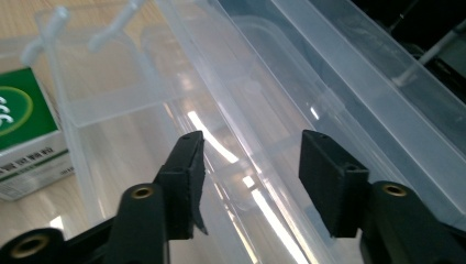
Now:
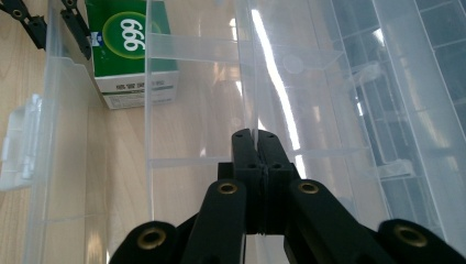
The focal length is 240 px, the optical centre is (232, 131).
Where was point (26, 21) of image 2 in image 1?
moved
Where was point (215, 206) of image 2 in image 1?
on the gripper
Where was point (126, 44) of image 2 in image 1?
out of view
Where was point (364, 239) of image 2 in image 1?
on the gripper
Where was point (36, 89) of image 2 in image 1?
out of view
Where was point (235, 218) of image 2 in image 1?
on the gripper
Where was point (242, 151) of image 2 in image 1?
on the gripper
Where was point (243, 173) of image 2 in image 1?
on the gripper
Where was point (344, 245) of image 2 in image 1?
on the gripper
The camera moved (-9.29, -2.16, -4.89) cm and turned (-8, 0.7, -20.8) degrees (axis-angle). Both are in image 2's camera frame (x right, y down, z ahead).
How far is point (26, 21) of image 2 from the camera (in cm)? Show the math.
Match in image 1: it moved, so can't triangulate
Estimated depth ≈ 20.7 cm
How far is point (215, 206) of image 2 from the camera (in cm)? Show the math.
Match in image 1: it moves with the camera, so can't triangulate
Estimated depth ≈ 6.4 cm
